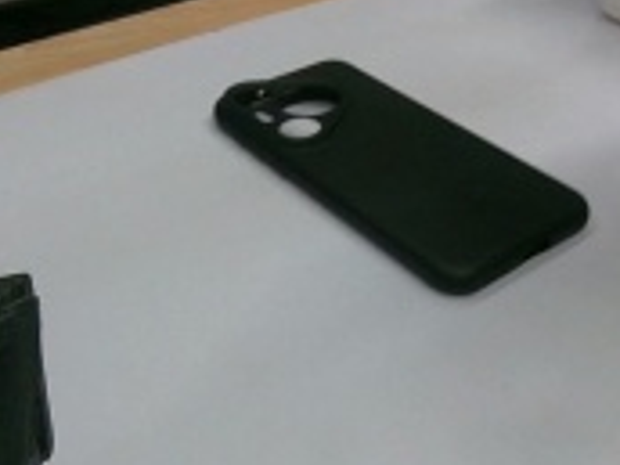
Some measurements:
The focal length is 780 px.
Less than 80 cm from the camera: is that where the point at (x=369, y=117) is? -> yes
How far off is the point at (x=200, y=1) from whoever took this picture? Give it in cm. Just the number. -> 53
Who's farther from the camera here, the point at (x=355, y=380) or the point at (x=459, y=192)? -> point at (x=459, y=192)
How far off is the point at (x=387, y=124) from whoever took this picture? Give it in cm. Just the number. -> 34
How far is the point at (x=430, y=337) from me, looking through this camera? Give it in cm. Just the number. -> 25
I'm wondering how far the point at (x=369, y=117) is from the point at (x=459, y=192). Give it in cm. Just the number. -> 7
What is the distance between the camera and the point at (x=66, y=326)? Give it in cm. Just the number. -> 26
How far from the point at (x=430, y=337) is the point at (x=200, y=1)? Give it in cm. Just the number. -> 36
